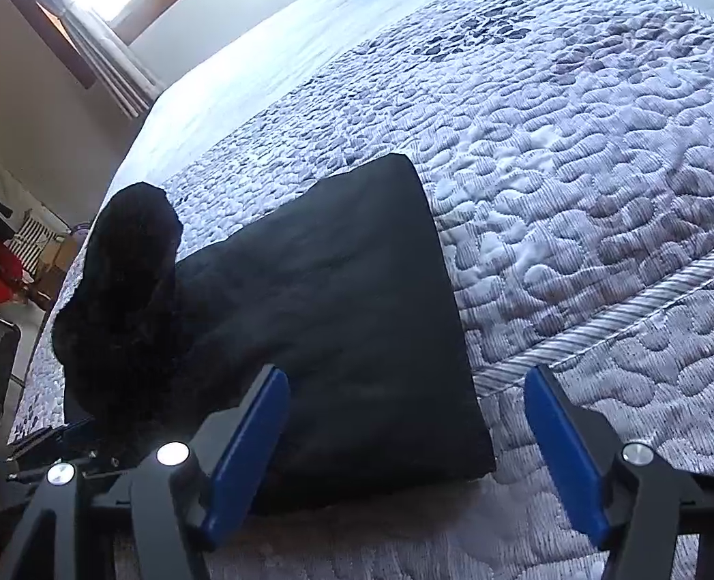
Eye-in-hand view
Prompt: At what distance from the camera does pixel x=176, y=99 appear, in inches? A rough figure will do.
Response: I'd say 50 in.

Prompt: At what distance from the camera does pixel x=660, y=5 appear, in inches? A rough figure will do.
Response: I'd say 10 in.

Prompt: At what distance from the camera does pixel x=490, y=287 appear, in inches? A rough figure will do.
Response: I'd say 9 in.

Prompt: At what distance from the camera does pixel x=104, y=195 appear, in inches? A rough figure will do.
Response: I'd say 95 in.

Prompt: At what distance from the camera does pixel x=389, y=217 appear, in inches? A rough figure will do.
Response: I'd say 10 in.

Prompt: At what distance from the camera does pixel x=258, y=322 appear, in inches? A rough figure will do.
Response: I'd say 10 in.

